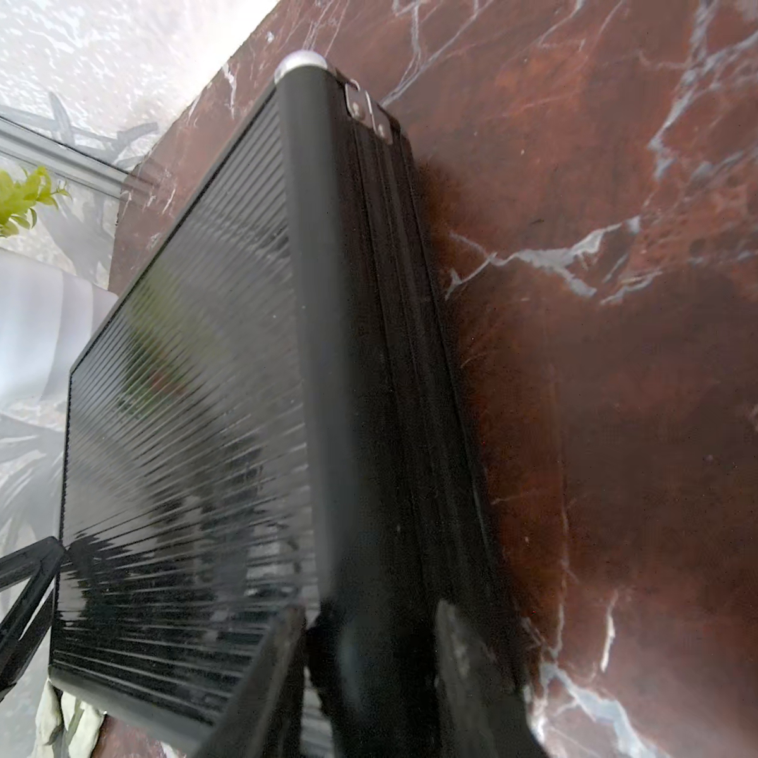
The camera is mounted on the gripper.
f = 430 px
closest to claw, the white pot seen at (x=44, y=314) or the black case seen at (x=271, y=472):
black case
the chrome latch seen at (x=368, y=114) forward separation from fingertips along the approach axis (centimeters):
11.3
